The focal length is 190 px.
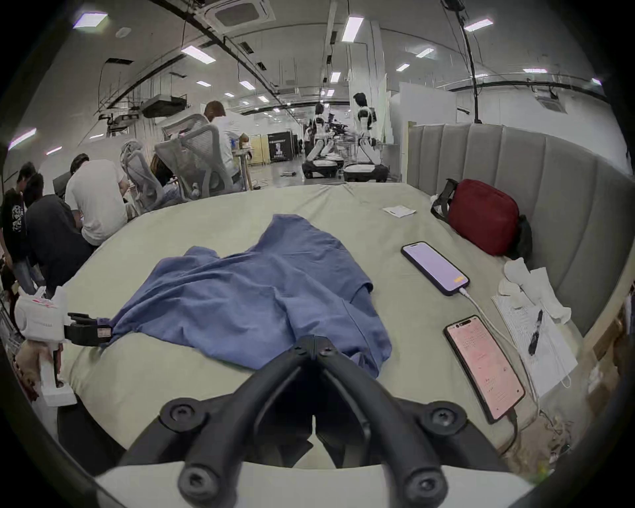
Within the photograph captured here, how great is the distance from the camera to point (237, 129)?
1.27 meters

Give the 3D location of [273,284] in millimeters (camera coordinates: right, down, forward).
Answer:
(-78, 53, 323)

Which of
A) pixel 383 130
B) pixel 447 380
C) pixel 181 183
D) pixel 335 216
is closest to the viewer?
pixel 447 380

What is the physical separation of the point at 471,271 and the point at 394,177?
3.23m

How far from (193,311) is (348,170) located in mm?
2935

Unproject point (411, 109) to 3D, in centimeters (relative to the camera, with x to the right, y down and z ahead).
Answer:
(143.0, -221.2, 208.1)

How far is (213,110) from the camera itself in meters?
1.09

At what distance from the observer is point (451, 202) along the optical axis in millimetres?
465

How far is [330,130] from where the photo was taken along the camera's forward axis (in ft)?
9.80

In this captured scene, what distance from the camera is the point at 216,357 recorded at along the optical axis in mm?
202

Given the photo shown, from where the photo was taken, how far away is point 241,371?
0.20 metres

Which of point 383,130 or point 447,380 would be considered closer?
point 447,380

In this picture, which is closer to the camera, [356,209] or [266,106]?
[356,209]

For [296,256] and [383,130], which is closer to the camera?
[296,256]

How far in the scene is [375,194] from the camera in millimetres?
785

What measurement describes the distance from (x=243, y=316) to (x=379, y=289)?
22.6cm

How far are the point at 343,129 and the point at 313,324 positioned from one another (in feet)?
9.94

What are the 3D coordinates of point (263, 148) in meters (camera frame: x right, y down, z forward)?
(-1.930, -3.749, 5.828)

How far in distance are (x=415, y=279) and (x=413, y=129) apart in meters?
0.89

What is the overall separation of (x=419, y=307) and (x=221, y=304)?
32.3cm

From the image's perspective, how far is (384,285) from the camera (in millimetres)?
317

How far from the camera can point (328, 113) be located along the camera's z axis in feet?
10.58

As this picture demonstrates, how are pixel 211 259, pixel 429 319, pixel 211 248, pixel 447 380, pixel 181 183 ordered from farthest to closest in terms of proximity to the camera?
pixel 181 183 > pixel 211 248 > pixel 211 259 > pixel 429 319 > pixel 447 380
